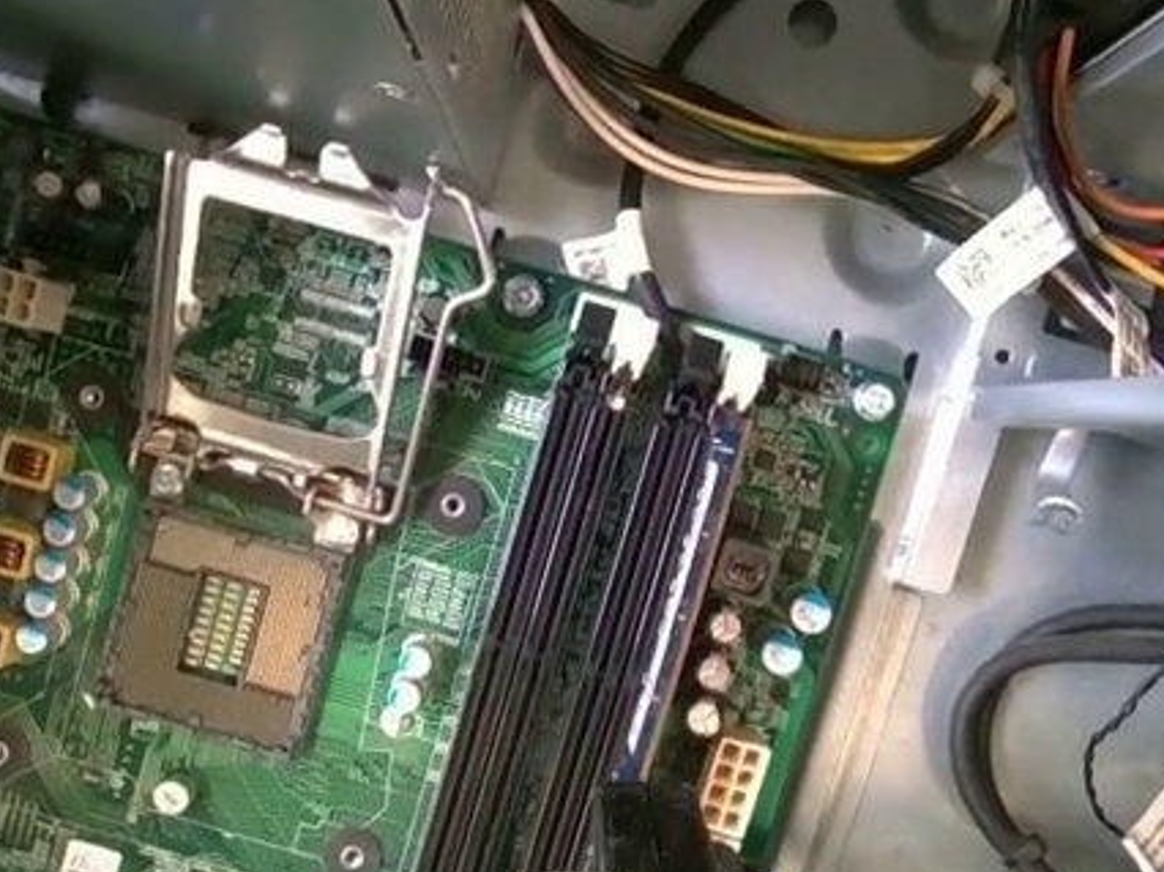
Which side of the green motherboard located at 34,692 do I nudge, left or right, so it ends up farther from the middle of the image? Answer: right
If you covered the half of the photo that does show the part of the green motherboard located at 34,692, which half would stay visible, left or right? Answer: right
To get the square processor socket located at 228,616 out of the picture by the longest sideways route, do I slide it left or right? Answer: right
